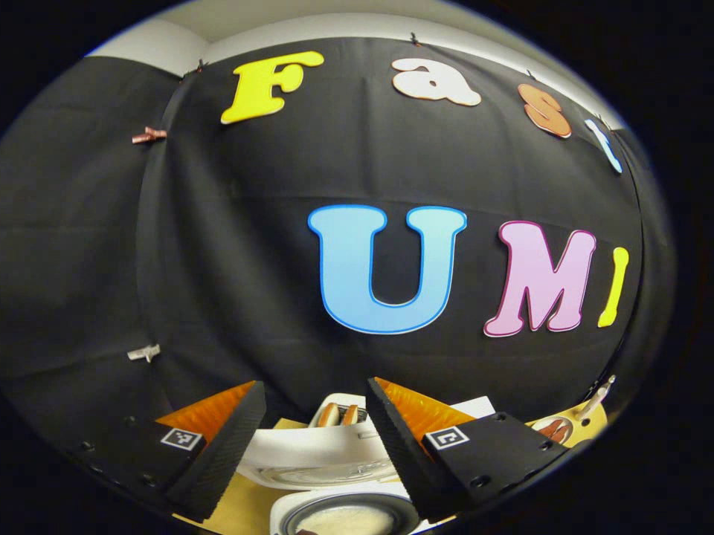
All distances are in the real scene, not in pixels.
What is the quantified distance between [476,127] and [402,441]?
2.096 ft

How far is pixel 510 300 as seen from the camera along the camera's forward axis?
0.457 meters

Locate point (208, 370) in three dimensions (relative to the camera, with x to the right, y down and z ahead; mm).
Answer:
(-393, 326, 499)

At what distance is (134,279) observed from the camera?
41.6 centimetres

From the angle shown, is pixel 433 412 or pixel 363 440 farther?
pixel 363 440

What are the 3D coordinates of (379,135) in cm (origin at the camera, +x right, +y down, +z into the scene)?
(6.4, -32.8, 44.9)

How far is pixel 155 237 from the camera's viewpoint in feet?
1.485

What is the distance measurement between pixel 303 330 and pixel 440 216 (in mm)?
402

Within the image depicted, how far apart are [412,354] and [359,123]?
0.595 metres

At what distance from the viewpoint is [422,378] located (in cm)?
48.9

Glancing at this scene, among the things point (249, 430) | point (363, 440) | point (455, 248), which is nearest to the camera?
point (249, 430)

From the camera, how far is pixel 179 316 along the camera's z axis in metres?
0.480

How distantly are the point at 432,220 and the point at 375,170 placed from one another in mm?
164

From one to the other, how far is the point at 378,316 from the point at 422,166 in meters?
0.371

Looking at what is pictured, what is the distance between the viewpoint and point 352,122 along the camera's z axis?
45.1 cm

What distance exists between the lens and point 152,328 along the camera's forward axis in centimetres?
44.7

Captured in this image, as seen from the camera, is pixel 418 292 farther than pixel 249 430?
Yes

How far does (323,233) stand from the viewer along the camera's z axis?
483 mm

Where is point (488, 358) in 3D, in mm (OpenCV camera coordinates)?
(330, 240, 473)

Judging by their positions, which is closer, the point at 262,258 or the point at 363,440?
the point at 363,440

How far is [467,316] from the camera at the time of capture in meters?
0.472

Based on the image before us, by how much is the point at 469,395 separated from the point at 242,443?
24.00 inches

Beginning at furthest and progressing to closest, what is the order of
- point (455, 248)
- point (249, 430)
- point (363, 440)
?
point (455, 248)
point (363, 440)
point (249, 430)
